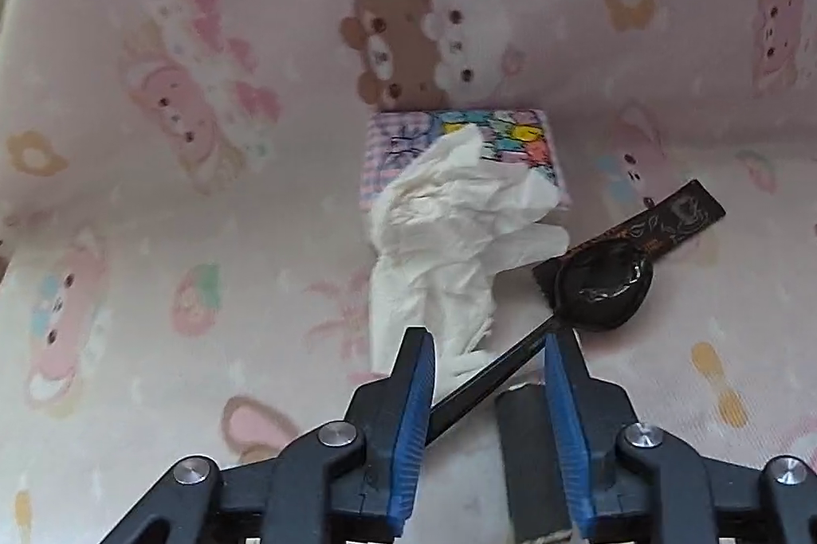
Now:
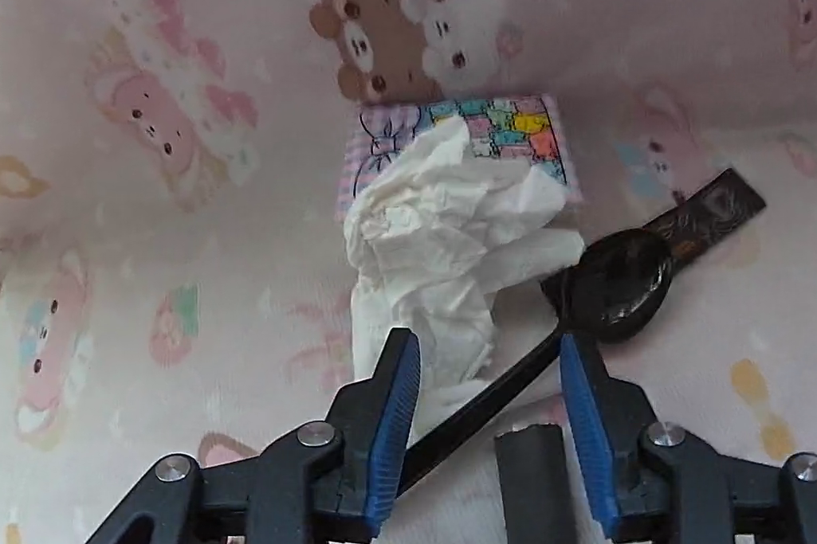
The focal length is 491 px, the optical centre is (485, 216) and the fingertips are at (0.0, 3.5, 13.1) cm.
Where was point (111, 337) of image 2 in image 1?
[130, 310]
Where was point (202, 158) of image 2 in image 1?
[223, 147]
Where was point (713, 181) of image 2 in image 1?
[680, 190]
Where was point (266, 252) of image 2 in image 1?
[285, 235]
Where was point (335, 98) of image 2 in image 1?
[354, 101]
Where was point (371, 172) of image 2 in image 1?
[391, 168]
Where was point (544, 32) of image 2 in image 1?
[542, 56]
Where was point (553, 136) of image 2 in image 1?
[546, 145]
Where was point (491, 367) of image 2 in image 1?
[491, 339]
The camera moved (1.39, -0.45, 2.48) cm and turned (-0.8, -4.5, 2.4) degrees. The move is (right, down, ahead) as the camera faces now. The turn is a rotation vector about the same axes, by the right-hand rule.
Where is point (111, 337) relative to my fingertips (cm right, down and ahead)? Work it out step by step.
In image 1: (130, 310)
Lens distortion: too large to triangulate
Depth by eye ≈ 13.9 cm
Right of the camera ≈ -13.9 cm
Down from the camera ≈ 4.5 cm
Offset = (right, down, depth) − fingertips = (-13.9, 4.5, 13.9) − (0.0, 3.5, 13.1) = (-13.9, 1.0, 0.8) cm
If I closed now, would that point be between the fingertips? no
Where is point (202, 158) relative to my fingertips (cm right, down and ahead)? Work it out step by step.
In image 1: (223, 147)
Lens distortion: noticeable, but triangulation still works here
With the camera's turn undone = (223, 147) rotated by (0.8, 4.5, -2.4) degrees = (268, 153)
Parallax in x = 268 − 202 = 66 px
Pixels from centre = 268 − 485 = -217 px
Depth = (focal length × move right − pixels from centre × move ahead) ÷ parallax = (491 × 1.39 − (-217) × 2.48) ÷ 66 = (682.49 − (-538.16)) ÷ 66 = 1220.65 ÷ 66 = 18.5 cm
Right of the camera ≈ -12.2 cm
Down from the camera ≈ -2.5 cm
Offset = (right, down, depth) − fingertips = (-12.2, -2.5, 18.5) − (0.0, 3.5, 13.1) = (-12.2, -6.0, 5.4) cm
If I closed now, would that point be between the fingertips? no
